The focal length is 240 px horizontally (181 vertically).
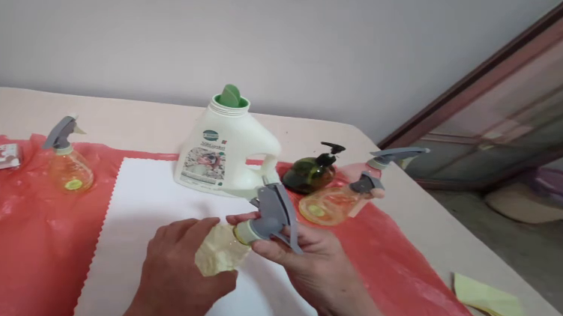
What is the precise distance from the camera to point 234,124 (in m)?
0.361

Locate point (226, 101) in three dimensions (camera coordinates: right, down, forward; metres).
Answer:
(-0.073, -0.109, 0.341)

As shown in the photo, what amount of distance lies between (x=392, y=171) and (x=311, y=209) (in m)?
0.374

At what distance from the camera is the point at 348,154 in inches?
33.35

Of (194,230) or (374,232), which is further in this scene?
(374,232)

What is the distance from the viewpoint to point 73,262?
0.267m

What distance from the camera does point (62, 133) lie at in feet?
0.845

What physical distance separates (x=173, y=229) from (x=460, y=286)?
0.526m

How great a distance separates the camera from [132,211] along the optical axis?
0.375 meters

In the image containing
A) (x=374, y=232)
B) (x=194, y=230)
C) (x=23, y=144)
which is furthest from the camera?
(x=374, y=232)

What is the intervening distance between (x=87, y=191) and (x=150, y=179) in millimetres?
130

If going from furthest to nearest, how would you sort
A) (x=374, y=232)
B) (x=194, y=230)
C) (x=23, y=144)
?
(x=374, y=232) > (x=23, y=144) > (x=194, y=230)

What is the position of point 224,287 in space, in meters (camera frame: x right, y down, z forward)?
(-0.051, 0.161, 0.229)

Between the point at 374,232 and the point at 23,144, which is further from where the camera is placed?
the point at 374,232

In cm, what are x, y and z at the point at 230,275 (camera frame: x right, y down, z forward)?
(-4.8, 15.6, 24.6)

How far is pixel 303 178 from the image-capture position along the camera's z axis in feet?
1.993

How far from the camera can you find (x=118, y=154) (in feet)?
1.492

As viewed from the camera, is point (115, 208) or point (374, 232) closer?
point (115, 208)

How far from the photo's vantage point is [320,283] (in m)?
0.242

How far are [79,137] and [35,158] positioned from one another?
0.467 ft

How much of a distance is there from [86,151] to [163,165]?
7.31 inches

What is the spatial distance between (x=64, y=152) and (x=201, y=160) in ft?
0.758

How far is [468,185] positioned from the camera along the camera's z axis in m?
1.774
